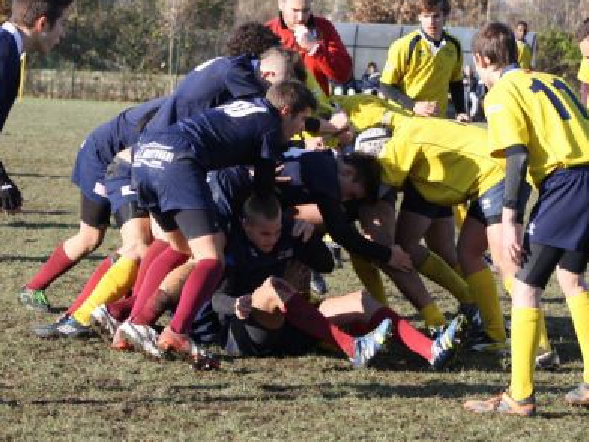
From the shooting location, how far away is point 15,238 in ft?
67.5

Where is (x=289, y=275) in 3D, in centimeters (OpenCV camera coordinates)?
(-3, 29, 1335)

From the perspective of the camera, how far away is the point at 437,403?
1134 cm

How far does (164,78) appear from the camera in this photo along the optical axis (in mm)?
73627

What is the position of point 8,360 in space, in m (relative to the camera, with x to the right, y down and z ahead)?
(-1.43, 0.69, 12.51)

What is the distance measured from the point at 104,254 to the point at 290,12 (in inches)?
144

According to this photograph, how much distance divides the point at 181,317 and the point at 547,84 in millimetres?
2093

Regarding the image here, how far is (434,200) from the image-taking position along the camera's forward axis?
13.7 m

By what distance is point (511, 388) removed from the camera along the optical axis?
10.9m

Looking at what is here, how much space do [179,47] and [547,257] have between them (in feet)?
222

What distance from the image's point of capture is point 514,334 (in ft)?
36.0

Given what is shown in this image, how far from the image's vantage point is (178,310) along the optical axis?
467 inches

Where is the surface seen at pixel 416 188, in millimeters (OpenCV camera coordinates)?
(671, -177, 13747)

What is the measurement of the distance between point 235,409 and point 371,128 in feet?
12.1

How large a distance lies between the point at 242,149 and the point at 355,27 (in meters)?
55.2

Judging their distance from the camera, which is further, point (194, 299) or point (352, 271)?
point (352, 271)

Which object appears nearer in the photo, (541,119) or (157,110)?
(541,119)

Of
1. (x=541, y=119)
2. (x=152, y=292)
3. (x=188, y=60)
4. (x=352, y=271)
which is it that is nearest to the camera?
(x=541, y=119)

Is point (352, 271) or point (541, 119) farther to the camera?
point (352, 271)

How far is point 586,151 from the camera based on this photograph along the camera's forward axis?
10.8m

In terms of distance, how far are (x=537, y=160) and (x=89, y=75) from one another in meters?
61.8

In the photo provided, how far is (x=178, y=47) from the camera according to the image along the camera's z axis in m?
78.1

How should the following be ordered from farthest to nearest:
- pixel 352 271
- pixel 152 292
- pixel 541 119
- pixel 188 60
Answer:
pixel 188 60 > pixel 352 271 > pixel 152 292 > pixel 541 119
